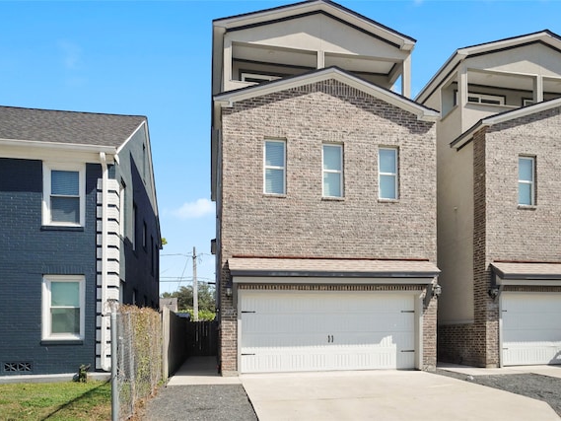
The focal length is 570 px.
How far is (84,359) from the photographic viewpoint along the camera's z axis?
13653mm

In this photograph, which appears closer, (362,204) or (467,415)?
(467,415)

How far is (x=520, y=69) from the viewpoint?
18.9 metres

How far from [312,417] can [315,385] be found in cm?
328

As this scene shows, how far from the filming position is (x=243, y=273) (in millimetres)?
13908

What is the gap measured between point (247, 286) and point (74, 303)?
4237 millimetres

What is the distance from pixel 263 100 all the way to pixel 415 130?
4415 mm

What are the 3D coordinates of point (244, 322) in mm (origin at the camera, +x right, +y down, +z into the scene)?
(-929, 2867, 14518)

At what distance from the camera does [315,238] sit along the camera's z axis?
15.2 meters

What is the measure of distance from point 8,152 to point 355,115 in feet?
29.4

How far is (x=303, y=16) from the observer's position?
1833 cm

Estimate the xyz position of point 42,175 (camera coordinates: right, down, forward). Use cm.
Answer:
(-582, -87, 1407)

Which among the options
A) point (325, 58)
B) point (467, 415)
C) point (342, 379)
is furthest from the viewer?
point (325, 58)

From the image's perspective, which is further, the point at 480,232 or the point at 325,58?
the point at 325,58

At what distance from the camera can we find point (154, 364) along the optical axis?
11767 millimetres

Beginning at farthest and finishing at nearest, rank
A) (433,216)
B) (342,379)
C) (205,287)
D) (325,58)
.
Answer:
(205,287)
(325,58)
(433,216)
(342,379)

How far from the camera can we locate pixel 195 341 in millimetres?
23934

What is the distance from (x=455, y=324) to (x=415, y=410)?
8247 mm

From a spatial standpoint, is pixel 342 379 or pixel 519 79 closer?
pixel 342 379

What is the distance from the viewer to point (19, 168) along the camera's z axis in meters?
14.0

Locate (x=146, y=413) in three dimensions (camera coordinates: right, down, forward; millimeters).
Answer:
(-2237, 3390, 9540)

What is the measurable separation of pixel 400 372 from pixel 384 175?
534 cm

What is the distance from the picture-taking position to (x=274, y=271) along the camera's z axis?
46.1 feet
